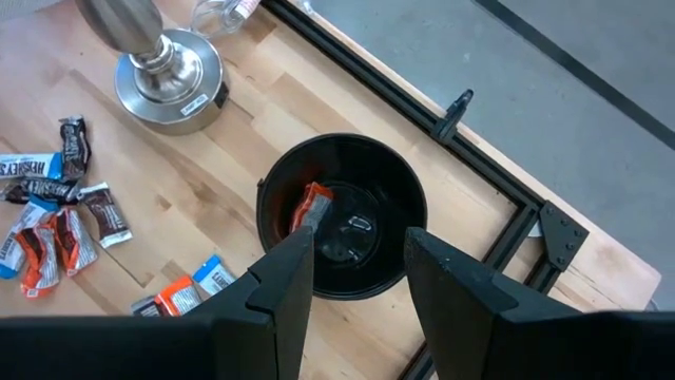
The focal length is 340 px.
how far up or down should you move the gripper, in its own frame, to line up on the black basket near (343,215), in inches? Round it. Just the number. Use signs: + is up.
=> -5
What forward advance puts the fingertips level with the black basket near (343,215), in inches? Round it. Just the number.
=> 11
